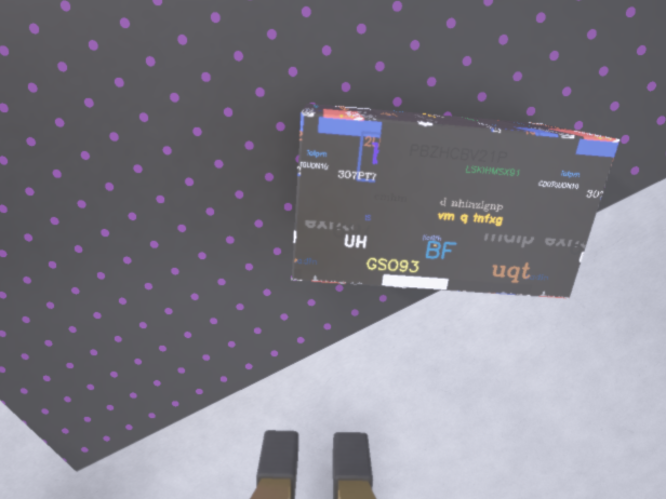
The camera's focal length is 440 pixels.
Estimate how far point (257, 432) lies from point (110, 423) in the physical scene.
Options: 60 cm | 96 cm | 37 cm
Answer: 96 cm
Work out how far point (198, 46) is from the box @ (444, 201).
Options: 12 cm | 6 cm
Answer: 12 cm
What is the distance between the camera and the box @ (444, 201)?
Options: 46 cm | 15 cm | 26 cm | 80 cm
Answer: 15 cm
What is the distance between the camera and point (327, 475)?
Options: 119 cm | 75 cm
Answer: 119 cm
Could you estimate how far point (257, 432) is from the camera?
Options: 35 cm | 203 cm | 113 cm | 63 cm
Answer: 113 cm
